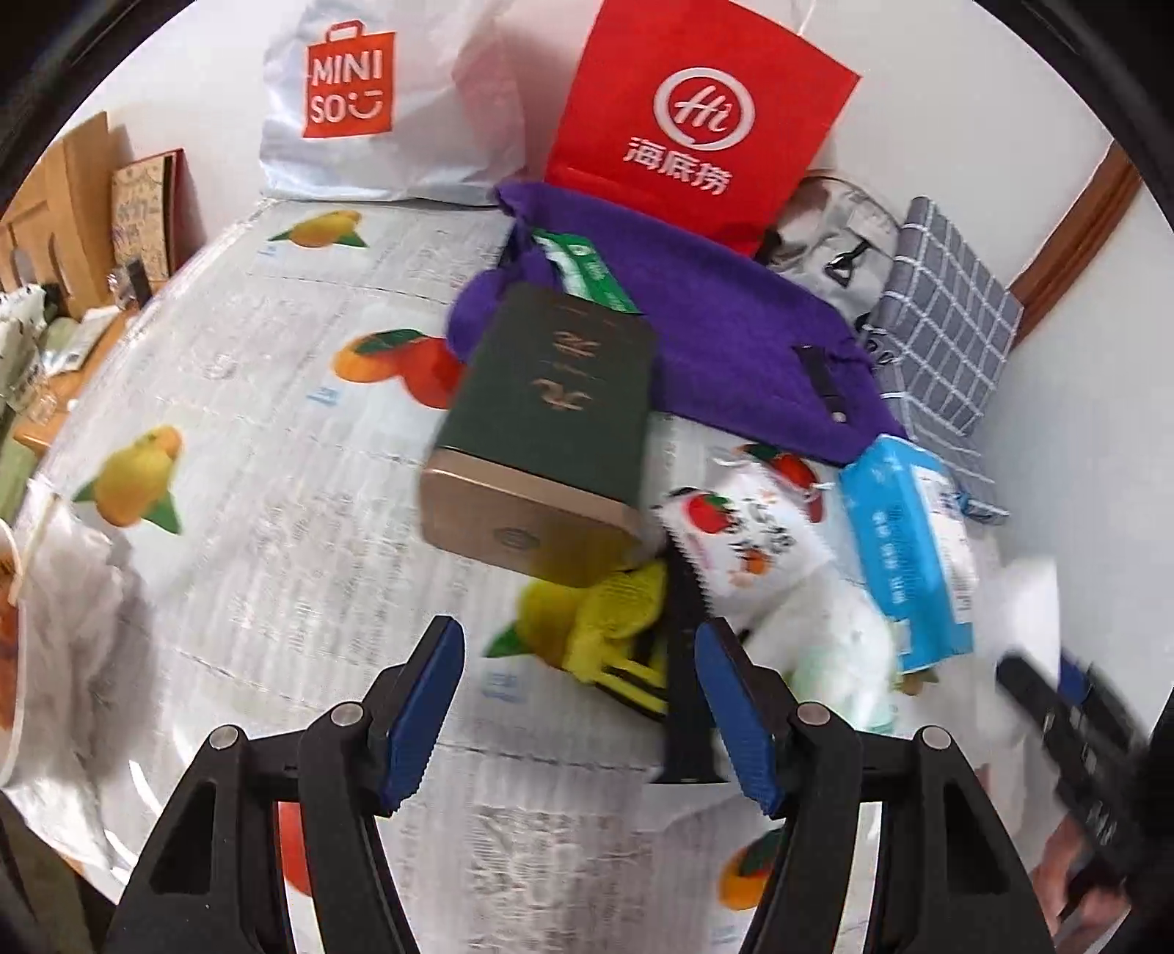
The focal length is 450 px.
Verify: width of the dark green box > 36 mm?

Yes

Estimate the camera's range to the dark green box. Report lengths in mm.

162 mm

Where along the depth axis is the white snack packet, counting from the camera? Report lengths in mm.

185 mm

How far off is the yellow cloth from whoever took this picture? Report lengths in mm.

177 mm

